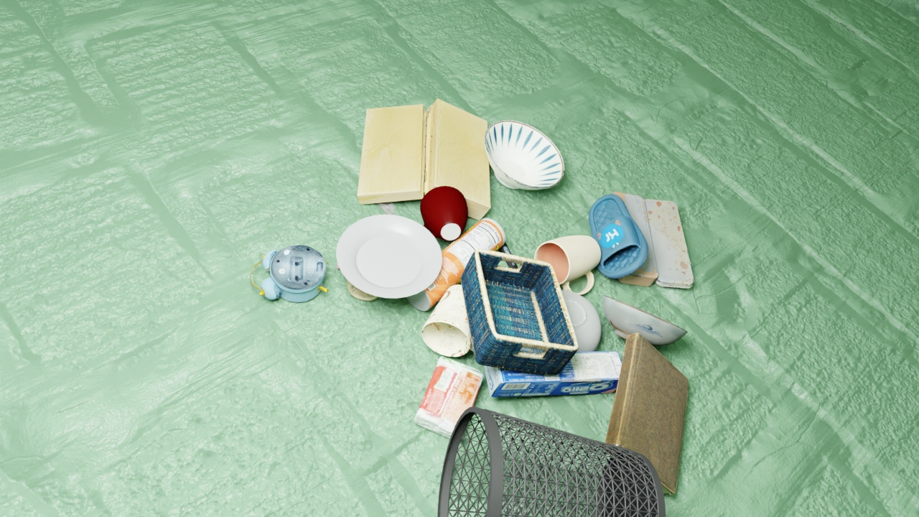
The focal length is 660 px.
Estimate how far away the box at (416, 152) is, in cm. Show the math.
Edge pixels: (359, 163), (489, 163)
True size across the view ≈ 25.5 cm
Size in pixels = 489 - 359 = 130 px
Distance = focal length * true size / size in pixels = 660 * 25.5 / 130 = 129.5 cm
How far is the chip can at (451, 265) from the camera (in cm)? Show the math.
Edge pixels: (409, 302), (499, 225)
True size across the view ≈ 20.8 cm
Size in pixels = sqrt((499 - 409)^2 + (302 - 225)^2) = 118 px
Distance = focal length * true size / size in pixels = 660 * 20.8 / 118 = 116.3 cm
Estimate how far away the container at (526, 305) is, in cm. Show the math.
Edge pixels: (519, 256), (519, 371)
True size across the view ≈ 17.9 cm
Size in pixels = 371 - 256 = 115 px
Distance = focal length * true size / size in pixels = 660 * 17.9 / 115 = 102.7 cm
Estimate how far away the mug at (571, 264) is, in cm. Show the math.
Edge pixels: (534, 257), (600, 257)
True size across the view ≈ 12.2 cm
Size in pixels = 600 - 534 = 66 px
Distance = focal length * true size / size in pixels = 660 * 12.2 / 66 = 122.0 cm
